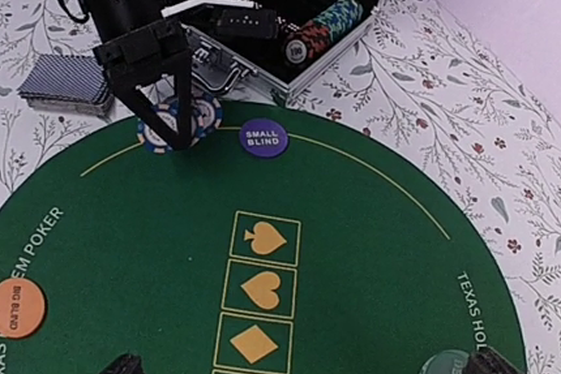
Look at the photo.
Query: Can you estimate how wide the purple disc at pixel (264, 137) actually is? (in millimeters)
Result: 45 mm
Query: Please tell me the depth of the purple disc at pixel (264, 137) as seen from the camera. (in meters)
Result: 0.422 m
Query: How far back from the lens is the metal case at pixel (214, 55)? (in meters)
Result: 0.459 m
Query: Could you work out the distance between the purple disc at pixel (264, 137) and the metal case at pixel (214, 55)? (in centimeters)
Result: 11.1 cm
